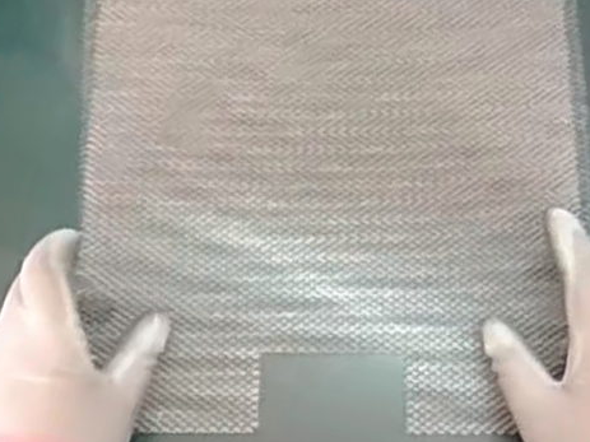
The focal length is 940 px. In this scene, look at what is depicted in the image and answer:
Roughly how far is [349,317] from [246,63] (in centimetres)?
15.1

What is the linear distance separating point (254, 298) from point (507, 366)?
0.445 feet

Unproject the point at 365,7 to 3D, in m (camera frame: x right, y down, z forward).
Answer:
(0.040, -0.123, 0.535)

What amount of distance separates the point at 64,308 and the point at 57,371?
1.12 inches

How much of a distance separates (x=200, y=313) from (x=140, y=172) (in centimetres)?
8.1

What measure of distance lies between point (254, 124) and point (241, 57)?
3.8cm

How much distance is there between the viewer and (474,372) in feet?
1.607

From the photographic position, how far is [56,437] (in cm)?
43.1

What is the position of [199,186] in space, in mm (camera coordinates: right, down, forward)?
(-51, -19, 507)

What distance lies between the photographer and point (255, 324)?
0.500 metres

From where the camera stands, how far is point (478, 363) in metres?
0.490

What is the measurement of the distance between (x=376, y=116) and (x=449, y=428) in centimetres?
17.4

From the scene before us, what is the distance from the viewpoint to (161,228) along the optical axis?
19.65 inches

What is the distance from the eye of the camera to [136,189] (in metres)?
0.498

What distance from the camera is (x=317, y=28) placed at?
53.0cm

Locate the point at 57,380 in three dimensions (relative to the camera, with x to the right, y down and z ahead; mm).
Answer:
(-108, 72, 432)

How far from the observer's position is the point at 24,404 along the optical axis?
1.402 ft

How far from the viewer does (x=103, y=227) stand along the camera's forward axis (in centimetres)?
49.4
